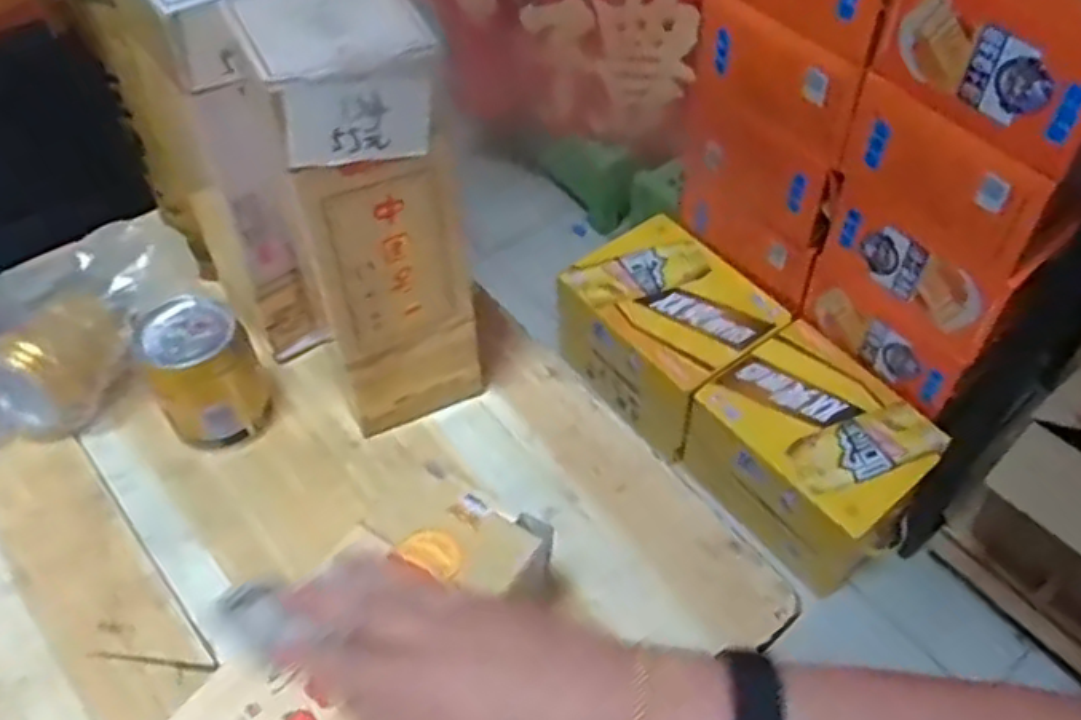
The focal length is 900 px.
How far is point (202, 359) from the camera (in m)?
0.559
